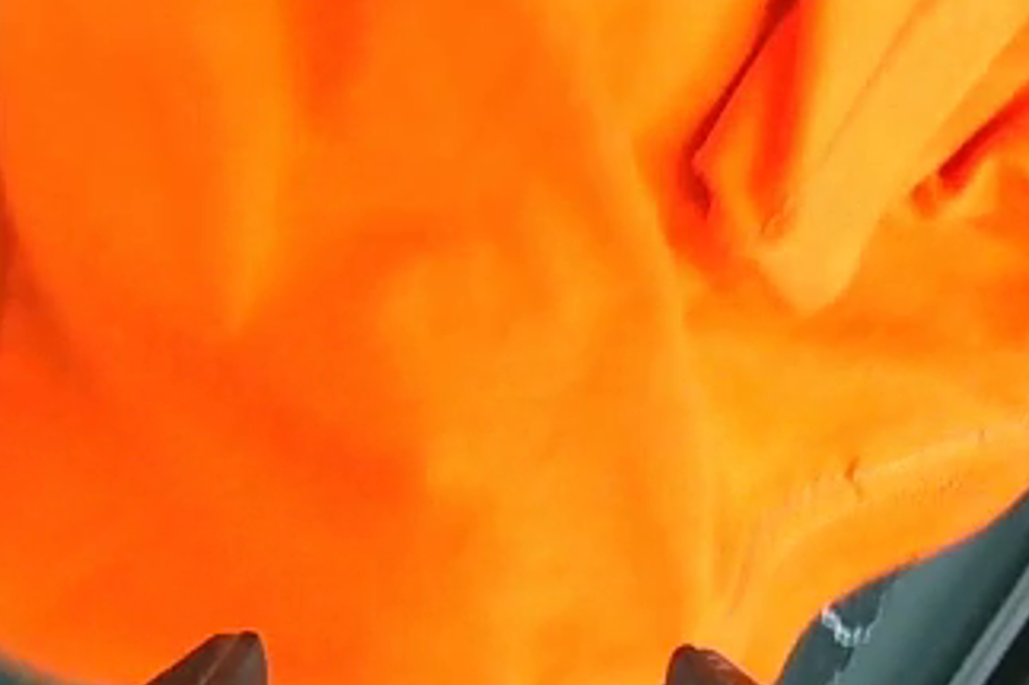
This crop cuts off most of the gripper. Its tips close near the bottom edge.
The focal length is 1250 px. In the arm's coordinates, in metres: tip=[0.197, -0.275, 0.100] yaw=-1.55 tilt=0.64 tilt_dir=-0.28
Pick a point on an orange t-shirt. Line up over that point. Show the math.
Orange t-shirt: at (466, 221)
Going straight down, the gripper lands at: (393, 549)
Offset right in the picture ≈ 0.012 m
Offset up in the picture ≈ 0.053 m
Picture right, in the arm's axes = (cos(yaw), sin(yaw)) = (cos(-1.55), sin(-1.55)) = (0.021, -1.000)
Picture up, in the arm's axes = (-sin(yaw), cos(yaw)) = (1.000, 0.021)
Move = offset right · picture right + offset up · picture up = 0.012 · (0.021, -1.000) + 0.053 · (1.000, 0.021) = (0.053, -0.011) m
Target = tip + move = (0.197, -0.275) + (0.053, -0.011) = (0.250, -0.286) m
Distance to move = √(0.053² + (-0.011)²) = 0.054 m
Lined up to begin with (within 0.02 m)? 0.054 ≥ 0.02, so no
